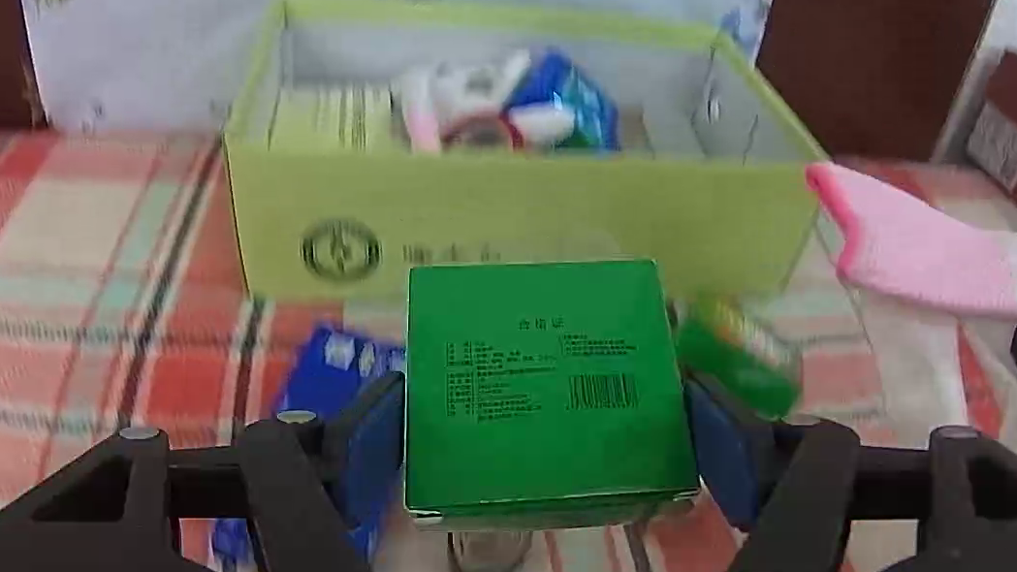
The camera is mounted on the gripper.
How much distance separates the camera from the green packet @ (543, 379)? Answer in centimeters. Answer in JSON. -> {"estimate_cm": 13.9}
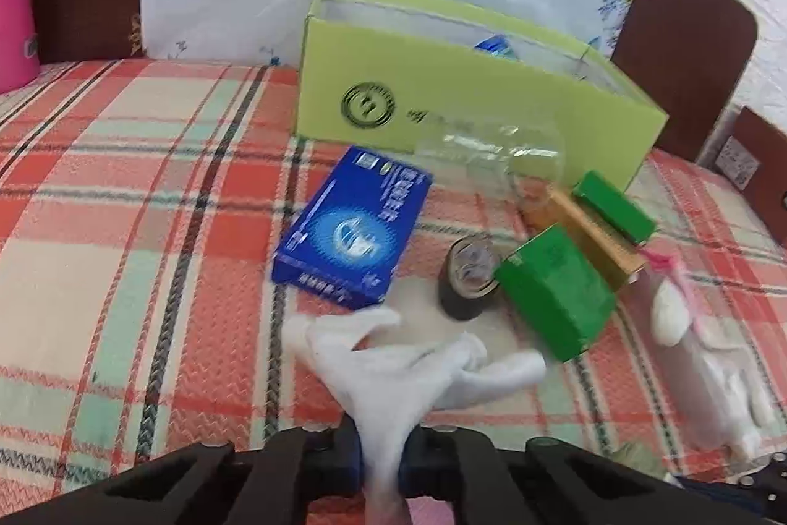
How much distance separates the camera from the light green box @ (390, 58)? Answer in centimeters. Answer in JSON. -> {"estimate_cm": 25.9}
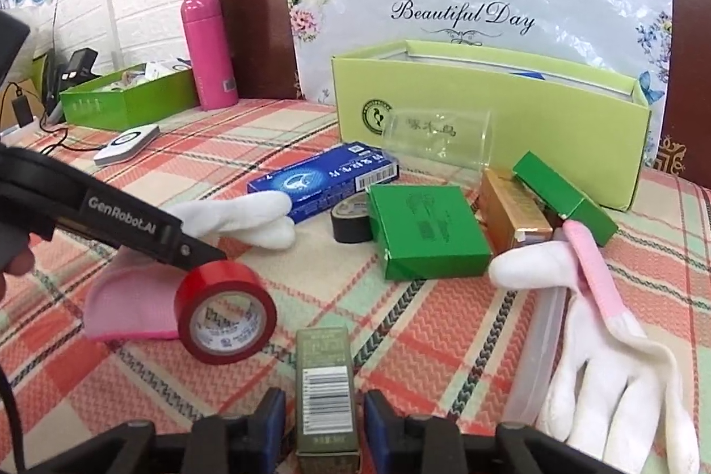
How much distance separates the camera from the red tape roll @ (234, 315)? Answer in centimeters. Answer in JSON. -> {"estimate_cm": 19.7}
